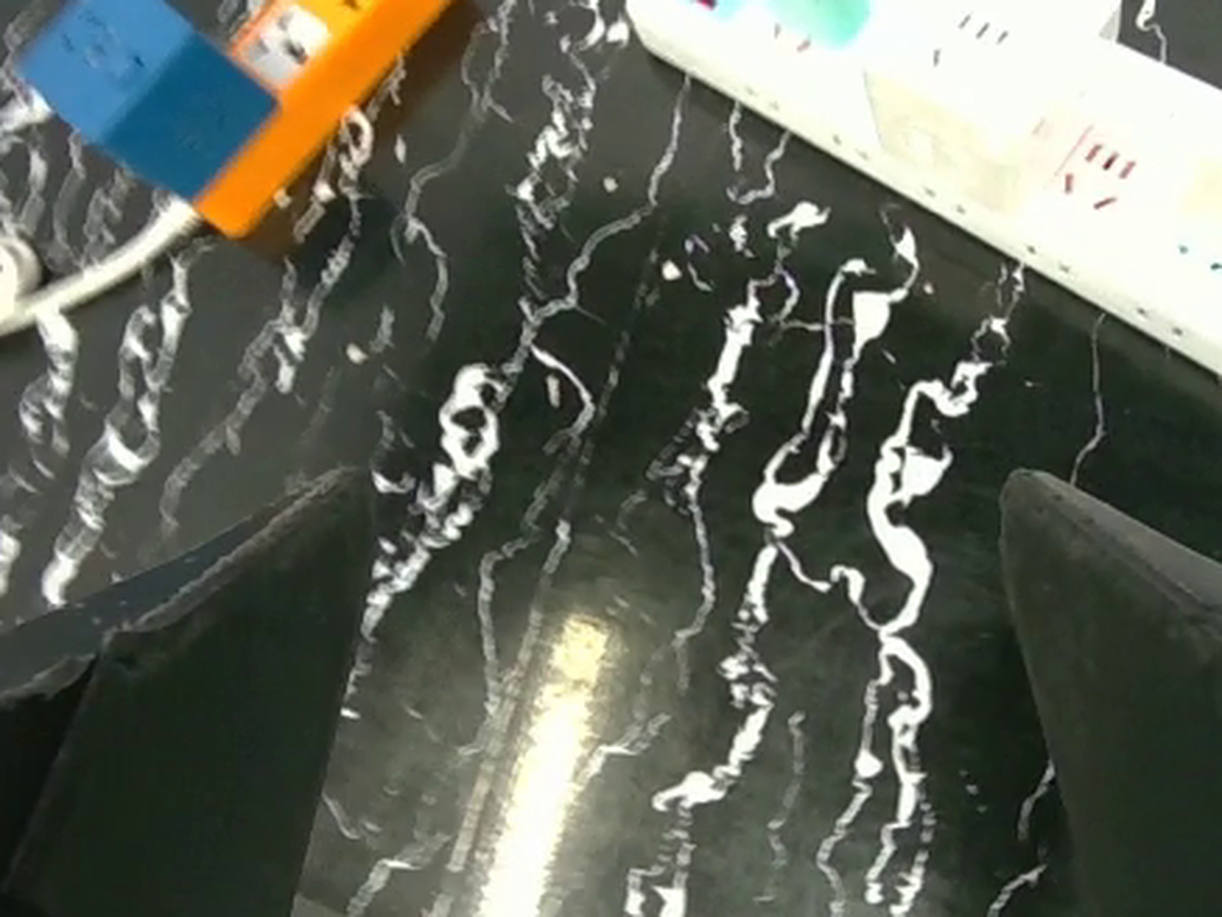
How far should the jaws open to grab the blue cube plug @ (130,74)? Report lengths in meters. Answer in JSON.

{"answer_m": 0.057}

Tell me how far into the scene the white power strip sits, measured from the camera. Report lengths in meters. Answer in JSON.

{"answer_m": 0.327}

